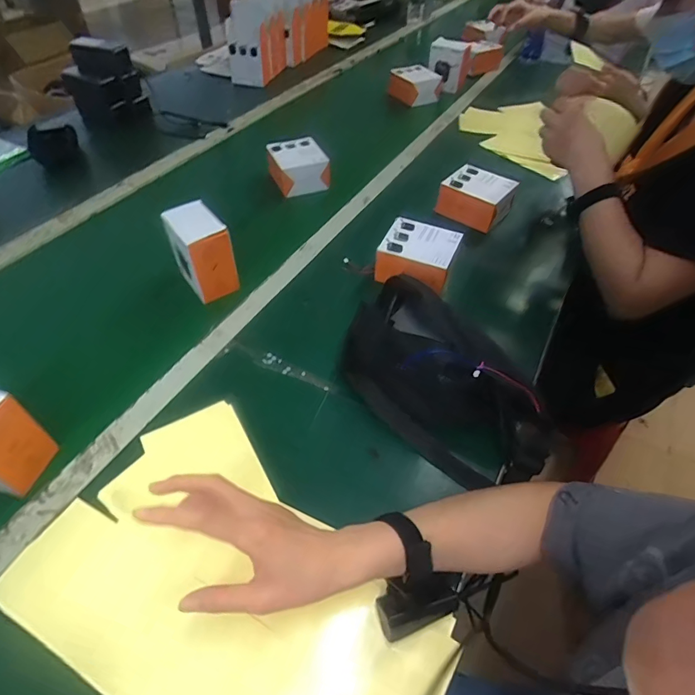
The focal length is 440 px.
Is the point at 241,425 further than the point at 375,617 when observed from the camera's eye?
Yes

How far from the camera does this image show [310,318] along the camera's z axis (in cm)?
67.7

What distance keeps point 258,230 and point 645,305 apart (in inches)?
51.00

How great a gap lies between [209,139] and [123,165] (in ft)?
0.882

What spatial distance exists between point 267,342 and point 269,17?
1.065 metres

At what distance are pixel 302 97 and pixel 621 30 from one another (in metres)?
0.880

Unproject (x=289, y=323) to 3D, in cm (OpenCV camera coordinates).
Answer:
(-8.7, -3.6, 66.1)

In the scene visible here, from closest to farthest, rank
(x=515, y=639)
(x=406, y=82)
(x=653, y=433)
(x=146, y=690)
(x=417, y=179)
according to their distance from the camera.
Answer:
1. (x=146, y=690)
2. (x=515, y=639)
3. (x=417, y=179)
4. (x=406, y=82)
5. (x=653, y=433)

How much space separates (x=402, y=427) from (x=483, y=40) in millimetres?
1288

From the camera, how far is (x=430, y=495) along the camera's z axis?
50.2 cm

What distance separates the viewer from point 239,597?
342 mm

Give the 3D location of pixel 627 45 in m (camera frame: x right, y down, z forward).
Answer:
(0.810, -0.871, 1.271)

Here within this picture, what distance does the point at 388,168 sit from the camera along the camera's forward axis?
0.962 metres

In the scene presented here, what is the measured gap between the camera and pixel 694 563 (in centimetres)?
26.9

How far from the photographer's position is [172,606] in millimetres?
419

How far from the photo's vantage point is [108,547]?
0.450 m

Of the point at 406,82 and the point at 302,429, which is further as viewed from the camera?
the point at 406,82

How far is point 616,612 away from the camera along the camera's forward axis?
32.4 cm

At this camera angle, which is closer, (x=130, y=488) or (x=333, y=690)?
(x=333, y=690)

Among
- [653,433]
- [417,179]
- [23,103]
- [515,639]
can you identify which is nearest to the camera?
[515,639]

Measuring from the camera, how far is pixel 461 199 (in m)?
0.803

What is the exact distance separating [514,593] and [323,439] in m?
0.272

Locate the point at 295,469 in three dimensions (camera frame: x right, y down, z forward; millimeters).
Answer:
(-61, 144, 519)
